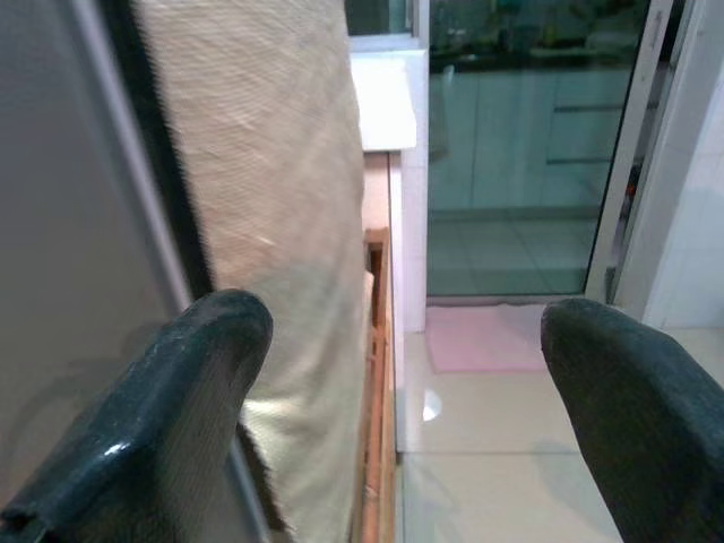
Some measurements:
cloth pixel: <273, 226>
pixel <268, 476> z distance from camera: 19.4 cm
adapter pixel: Not found
